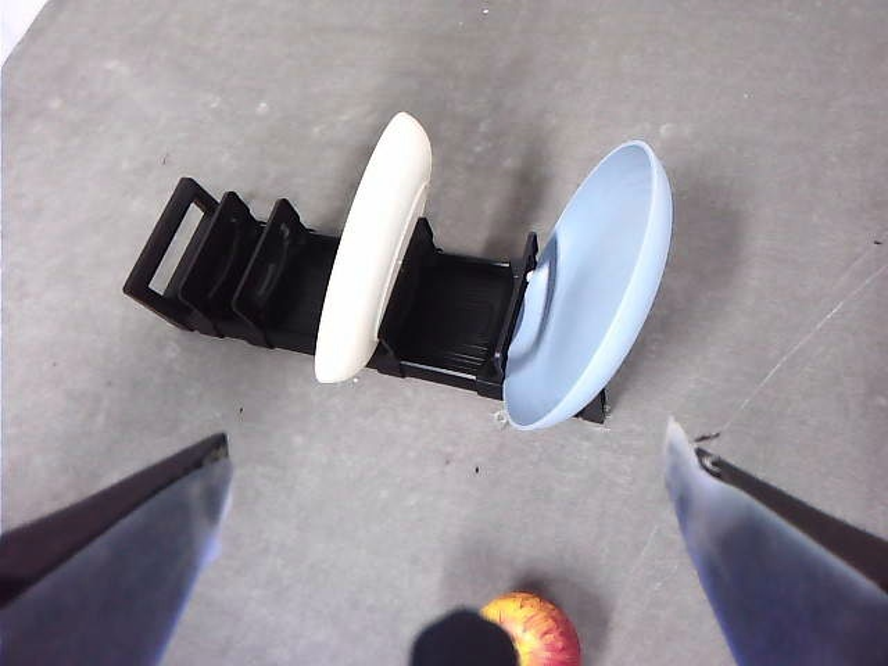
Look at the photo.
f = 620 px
How far is it, along the gripper's heading, from the fingertips to the long black plastic plate rack located at (451, 314)?
381mm.
how much to nudge the hand left or right for the long black plastic plate rack located at (451, 314)
2mm left.
